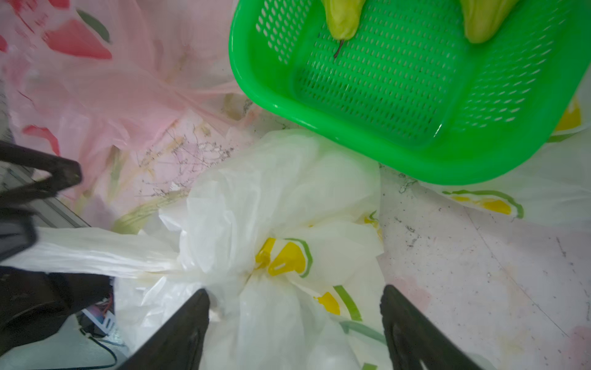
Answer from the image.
[INFO] remaining fingertip advance to the pink strawberry-print bag at pixel (127, 93): 8.0 inches
[INFO] fingertip-to-pink strawberry-print bag at pixel (127, 93) lateral offset: 8.0 inches left
